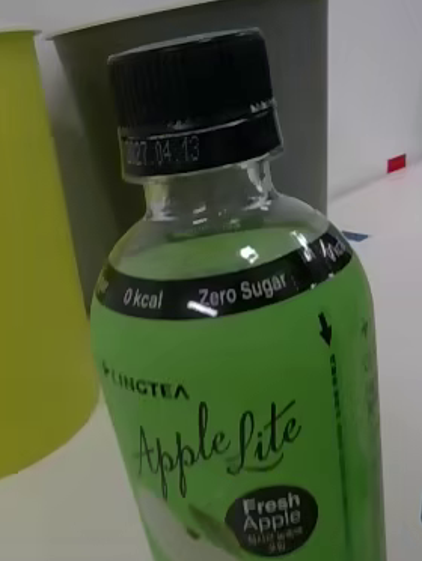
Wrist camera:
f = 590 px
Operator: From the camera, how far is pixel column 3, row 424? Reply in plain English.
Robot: The distance from the camera to pixel column 3, row 424 is 0.330 m.
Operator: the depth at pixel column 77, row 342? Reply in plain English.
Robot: Looking through the camera, pixel column 77, row 342 is about 0.369 m away.
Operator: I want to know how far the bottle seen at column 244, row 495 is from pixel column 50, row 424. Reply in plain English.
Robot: The straight-line distance between the bottle seen at column 244, row 495 and pixel column 50, row 424 is 0.263 m.
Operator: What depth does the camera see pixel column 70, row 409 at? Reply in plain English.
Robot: Pixel column 70, row 409 is at a depth of 0.363 m.
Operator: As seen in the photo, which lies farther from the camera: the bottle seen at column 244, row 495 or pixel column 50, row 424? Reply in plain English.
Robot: Of the pair the bottle seen at column 244, row 495 and pixel column 50, row 424, the one farther out is pixel column 50, row 424.
